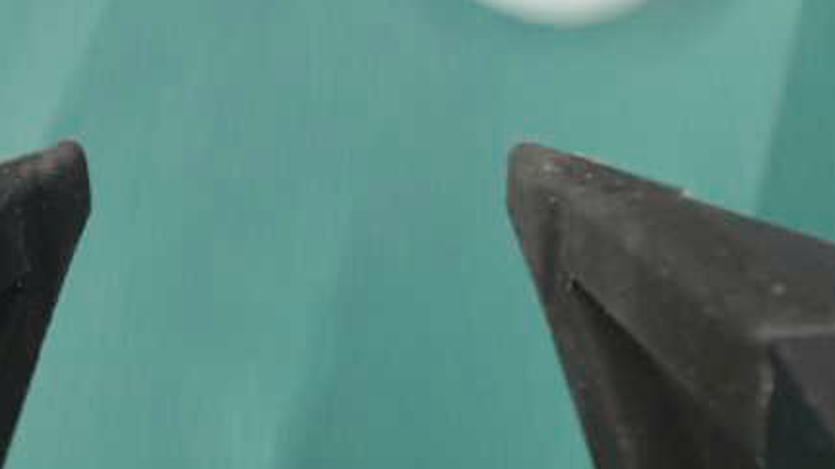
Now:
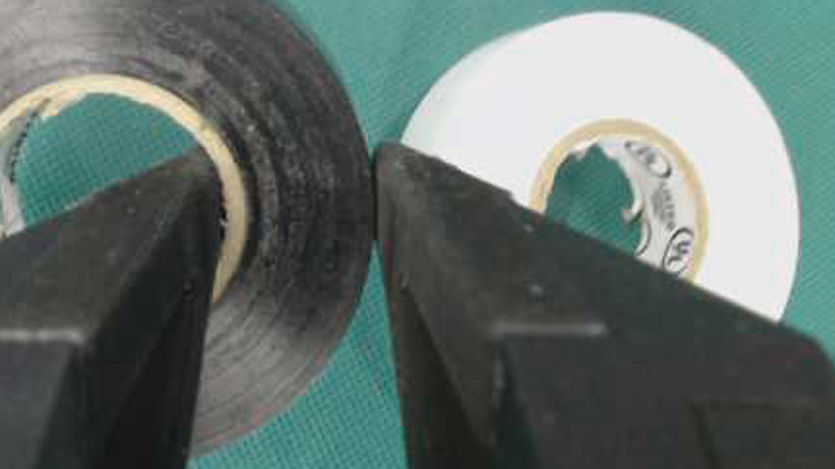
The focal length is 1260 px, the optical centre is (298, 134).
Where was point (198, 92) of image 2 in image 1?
out of view
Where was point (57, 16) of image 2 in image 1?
out of view
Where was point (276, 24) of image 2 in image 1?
out of view
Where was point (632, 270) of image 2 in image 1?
on the gripper
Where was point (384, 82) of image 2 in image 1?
out of view
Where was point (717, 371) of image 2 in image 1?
on the gripper
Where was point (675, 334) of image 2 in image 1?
on the gripper
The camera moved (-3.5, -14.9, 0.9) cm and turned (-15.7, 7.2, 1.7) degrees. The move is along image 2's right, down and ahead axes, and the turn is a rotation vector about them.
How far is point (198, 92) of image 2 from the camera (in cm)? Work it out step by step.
Match in image 1: out of view, so can't triangulate
Estimated depth ~ 15.7 cm
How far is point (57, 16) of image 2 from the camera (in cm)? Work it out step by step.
Match in image 1: out of view, so can't triangulate
Estimated depth ~ 15.6 cm
